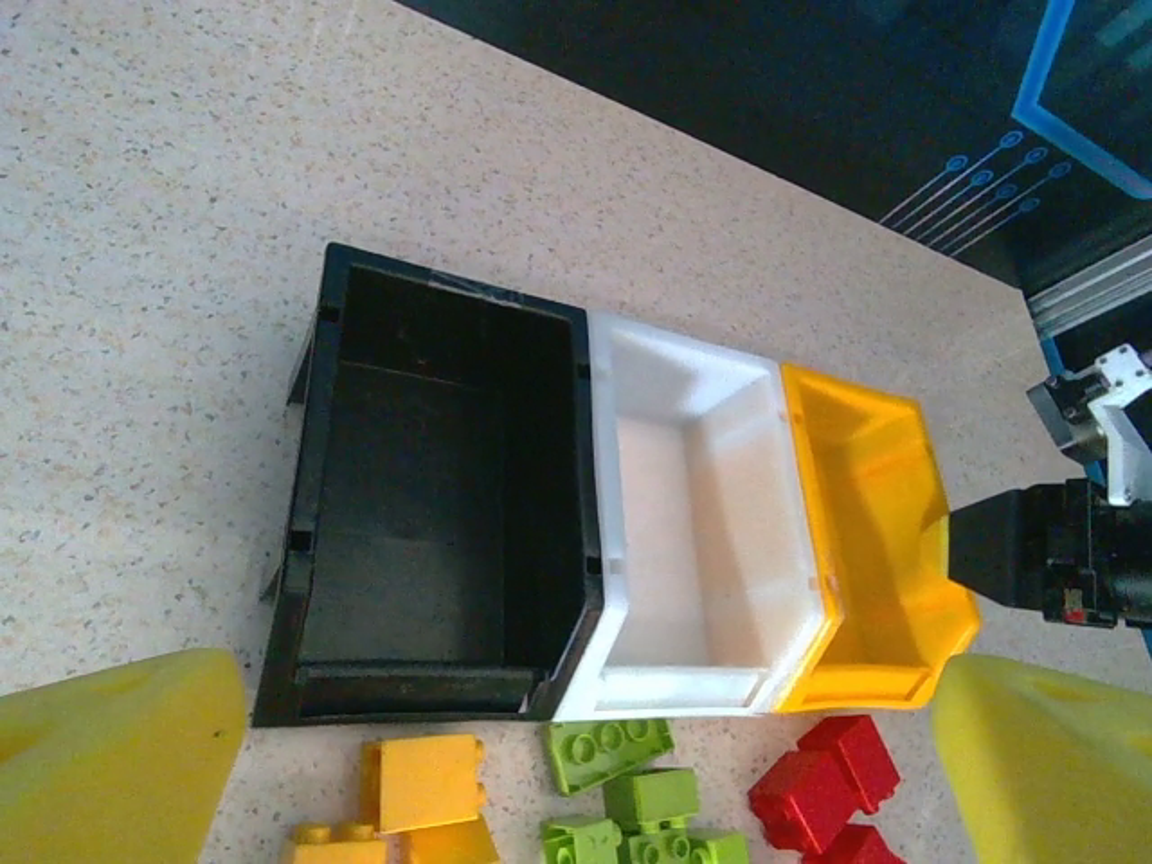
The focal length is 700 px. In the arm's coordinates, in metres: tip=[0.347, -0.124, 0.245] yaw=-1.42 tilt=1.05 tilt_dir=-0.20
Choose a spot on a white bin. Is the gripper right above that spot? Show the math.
White bin: at (692, 521)
Going straight down, the gripper lands at: (281, 753)
Gap right in the picture ≈ 0.199 m
Gap up in the picture ≈ 0.131 m
Picture right, in the arm's axes = (cos(yaw), sin(yaw)) = (cos(-1.42), sin(-1.42)) = (0.150, -0.989)
Picture up, in the arm's axes = (-sin(yaw), cos(yaw)) = (0.989, 0.150)
Move = gap right × picture right + gap up × picture up = 0.199 × (0.150, -0.989) + 0.131 × (0.989, 0.150) = (0.159, -0.177) m
New position = tip + move = (0.347, -0.124) + (0.159, -0.177) = (0.506, -0.301) m
Length of the move = √(0.159² + (-0.177)²) = 0.238 m
Lined up (within 0.02 m)? 0.238 ≥ 0.02, so no
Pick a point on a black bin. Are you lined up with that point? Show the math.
Black bin: at (432, 486)
Going straight down, the gripper lands at: (281, 753)
Gap right in the picture ≈ 0.046 m
Gap up in the picture ≈ 0.122 m
Picture right, in the arm's axes = (cos(yaw), sin(yaw)) = (cos(-1.42), sin(-1.42)) = (0.150, -0.989)
Picture up, in the arm's axes = (-sin(yaw), cos(yaw)) = (0.989, 0.150)
Move = gap right × picture right + gap up × picture up = 0.046 × (0.150, -0.989) + 0.122 × (0.989, 0.150) = (0.128, -0.027) m
New position = tip + move = (0.347, -0.124) + (0.128, -0.027) = (0.475, -0.151) m
Length of the move = √(0.128² + (-0.027)²) = 0.131 m
Lined up (within 0.02 m)? 0.131 ≥ 0.02, so no
